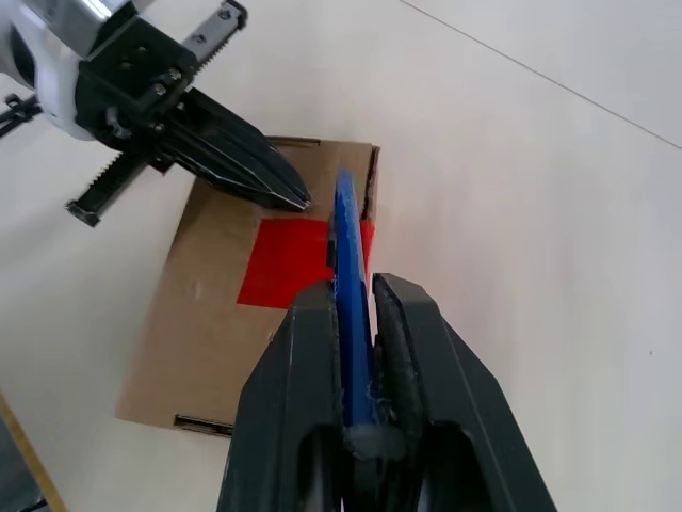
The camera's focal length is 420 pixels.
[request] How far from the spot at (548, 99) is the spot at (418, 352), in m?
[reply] Just about 0.278 meters.
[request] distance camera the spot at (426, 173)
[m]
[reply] Around 0.264 meters.
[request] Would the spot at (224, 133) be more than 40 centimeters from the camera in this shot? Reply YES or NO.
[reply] NO
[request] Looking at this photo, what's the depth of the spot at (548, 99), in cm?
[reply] Around 28.1 centimeters.
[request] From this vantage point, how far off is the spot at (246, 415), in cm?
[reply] Roughly 6.1 centimeters.
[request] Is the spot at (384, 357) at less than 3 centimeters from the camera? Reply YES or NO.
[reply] NO
